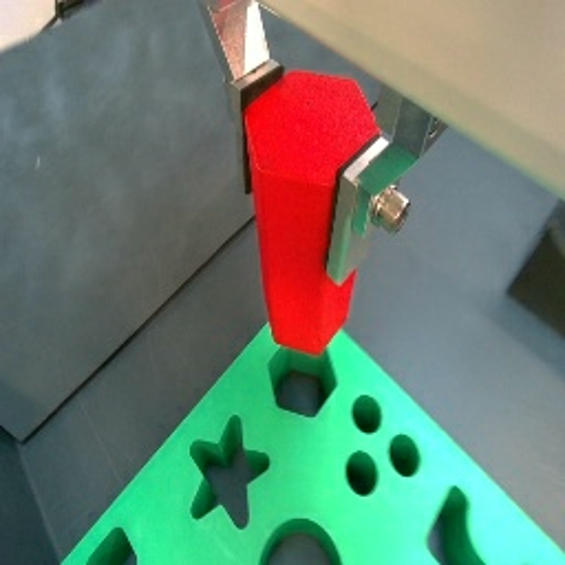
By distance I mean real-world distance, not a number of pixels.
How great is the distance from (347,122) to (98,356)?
29.4cm

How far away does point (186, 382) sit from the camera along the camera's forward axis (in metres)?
0.323

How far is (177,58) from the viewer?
13.94 inches

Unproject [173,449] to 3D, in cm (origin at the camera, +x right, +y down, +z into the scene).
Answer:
(-7.3, 8.8, 24.6)

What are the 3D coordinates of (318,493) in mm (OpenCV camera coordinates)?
(29, 104, 230)

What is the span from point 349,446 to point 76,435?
0.238 metres

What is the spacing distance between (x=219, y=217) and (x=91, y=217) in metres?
0.128

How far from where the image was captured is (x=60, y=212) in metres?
0.308

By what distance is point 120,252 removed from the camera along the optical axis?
13.17 inches

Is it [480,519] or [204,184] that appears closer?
[480,519]

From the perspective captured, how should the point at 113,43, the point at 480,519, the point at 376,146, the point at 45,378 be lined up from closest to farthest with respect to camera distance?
the point at 376,146, the point at 480,519, the point at 45,378, the point at 113,43

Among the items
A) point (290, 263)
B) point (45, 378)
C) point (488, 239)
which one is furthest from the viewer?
point (488, 239)

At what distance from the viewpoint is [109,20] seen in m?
0.321

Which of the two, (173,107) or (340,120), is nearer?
(340,120)

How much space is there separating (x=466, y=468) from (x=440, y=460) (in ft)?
0.057

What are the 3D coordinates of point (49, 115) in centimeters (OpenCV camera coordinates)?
(-19.9, -11.2, 30.1)

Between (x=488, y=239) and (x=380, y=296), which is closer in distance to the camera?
(x=380, y=296)

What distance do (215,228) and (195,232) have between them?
0.023 m

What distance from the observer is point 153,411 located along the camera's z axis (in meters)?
0.312

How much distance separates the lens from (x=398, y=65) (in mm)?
69

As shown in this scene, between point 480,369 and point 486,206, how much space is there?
0.170m

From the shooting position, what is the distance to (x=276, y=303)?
0.532ft

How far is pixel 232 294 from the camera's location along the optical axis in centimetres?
36.6
